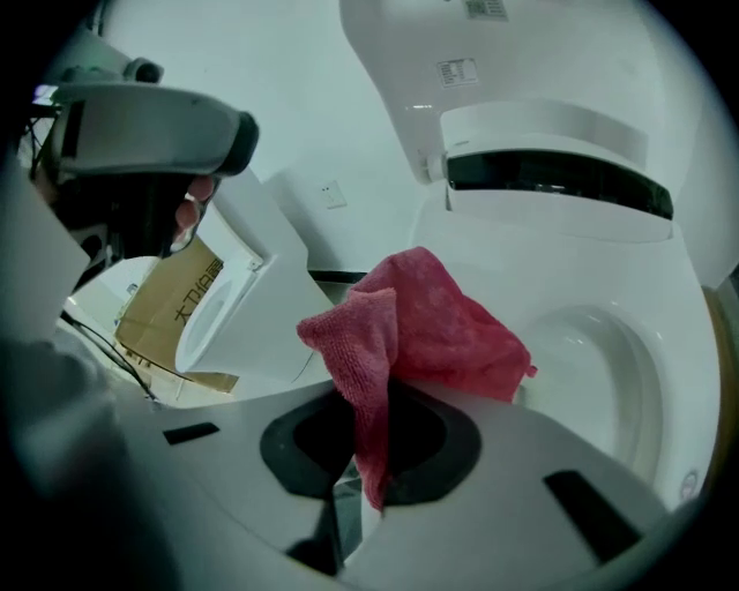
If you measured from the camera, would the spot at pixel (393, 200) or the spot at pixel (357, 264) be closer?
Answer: the spot at pixel (393, 200)
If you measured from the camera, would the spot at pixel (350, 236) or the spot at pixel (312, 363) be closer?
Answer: the spot at pixel (350, 236)
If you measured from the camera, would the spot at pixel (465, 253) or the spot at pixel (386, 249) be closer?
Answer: the spot at pixel (465, 253)
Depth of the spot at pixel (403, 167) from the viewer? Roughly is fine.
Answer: approx. 362 millimeters
